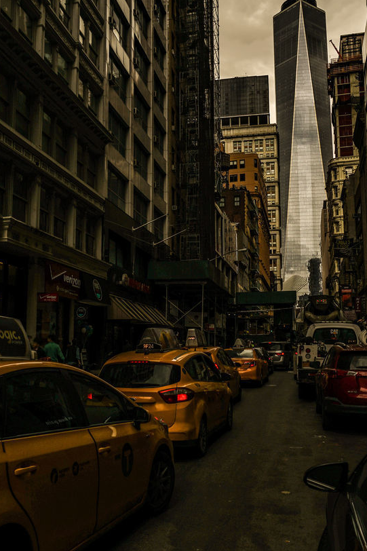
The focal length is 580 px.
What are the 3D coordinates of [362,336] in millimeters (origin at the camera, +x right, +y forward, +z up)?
(6114, 20244, -2100)

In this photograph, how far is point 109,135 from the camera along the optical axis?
94.8ft

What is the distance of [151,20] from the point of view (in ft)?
135

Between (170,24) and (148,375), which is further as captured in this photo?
(170,24)

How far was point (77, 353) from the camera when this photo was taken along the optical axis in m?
21.7

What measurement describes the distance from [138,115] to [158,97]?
6573 millimetres

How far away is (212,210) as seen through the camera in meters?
54.7

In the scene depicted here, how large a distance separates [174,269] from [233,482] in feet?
99.2

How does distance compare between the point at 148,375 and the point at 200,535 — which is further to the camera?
the point at 148,375

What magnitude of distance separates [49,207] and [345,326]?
12.2 m

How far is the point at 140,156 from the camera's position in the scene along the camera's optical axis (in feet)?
126

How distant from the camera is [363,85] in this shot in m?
73.3

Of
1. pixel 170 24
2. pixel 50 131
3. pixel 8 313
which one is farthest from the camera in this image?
pixel 170 24

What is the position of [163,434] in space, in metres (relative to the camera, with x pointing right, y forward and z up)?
(-0.21, 6.25, -1.71)

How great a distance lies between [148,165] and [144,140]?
6.14ft

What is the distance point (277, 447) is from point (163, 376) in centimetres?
269

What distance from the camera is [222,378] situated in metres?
11.0

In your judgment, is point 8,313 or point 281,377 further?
point 281,377

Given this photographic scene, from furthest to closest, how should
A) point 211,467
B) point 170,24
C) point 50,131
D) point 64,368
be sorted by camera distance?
1. point 170,24
2. point 50,131
3. point 211,467
4. point 64,368

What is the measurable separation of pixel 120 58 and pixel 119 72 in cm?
80

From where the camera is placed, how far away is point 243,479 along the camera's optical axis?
7727mm

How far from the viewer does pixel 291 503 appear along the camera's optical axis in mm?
6585

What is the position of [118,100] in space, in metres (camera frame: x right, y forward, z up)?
(-3.71, 32.85, 9.95)
